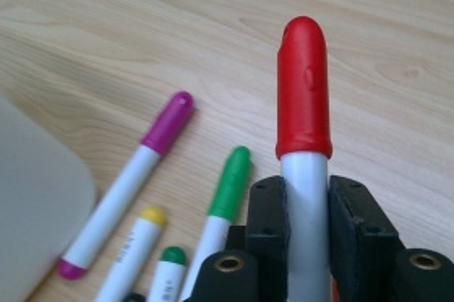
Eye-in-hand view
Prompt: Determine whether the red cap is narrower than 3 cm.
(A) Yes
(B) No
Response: (A)

